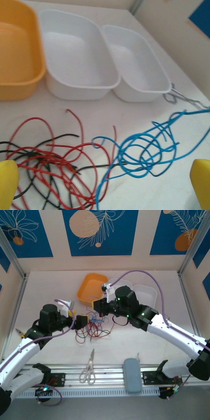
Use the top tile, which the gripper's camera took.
How far should you strafe to line up with the orange tray @ <0, 87> in mm? Count right as positive.
-158
How far away does the orange tray @ <0, 87> sit from the point where this was shot in mm?
263
